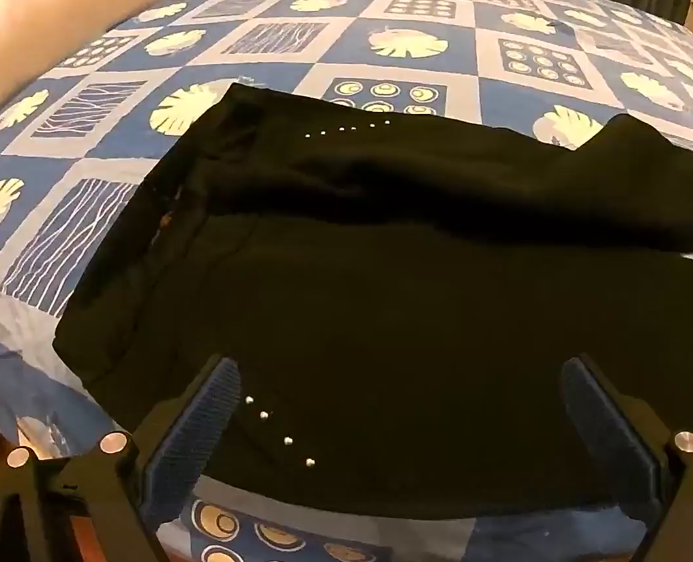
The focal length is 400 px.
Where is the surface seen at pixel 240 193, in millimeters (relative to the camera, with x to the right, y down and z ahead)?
(-82, -65, 291)

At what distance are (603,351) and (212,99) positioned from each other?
1.586 feet

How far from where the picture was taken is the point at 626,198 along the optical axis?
0.252 m

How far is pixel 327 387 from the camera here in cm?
20.8

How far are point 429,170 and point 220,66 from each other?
42.5 cm

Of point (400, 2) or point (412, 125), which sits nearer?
point (412, 125)

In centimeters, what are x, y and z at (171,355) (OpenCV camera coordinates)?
(-10.6, 4.6, 22.1)

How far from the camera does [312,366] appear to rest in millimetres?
215

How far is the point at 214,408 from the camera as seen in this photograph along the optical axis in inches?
3.88

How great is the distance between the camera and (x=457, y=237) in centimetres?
26.9

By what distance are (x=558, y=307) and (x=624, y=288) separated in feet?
0.202

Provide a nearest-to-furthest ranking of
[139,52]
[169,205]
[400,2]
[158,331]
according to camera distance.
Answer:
1. [158,331]
2. [169,205]
3. [139,52]
4. [400,2]

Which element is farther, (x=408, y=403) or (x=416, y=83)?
(x=416, y=83)

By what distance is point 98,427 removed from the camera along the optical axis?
210mm

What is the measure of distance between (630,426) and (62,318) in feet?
0.982

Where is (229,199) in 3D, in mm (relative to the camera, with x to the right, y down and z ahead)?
(-92, -61, 293)

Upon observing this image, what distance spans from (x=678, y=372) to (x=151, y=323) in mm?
347

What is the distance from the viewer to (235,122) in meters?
0.348

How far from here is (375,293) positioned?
24.5cm

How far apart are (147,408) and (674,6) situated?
342.3cm

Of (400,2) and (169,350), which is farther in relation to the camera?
(400,2)

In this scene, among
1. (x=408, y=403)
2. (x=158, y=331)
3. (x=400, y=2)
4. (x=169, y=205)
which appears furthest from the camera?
(x=400, y=2)

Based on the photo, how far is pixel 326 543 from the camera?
172 millimetres
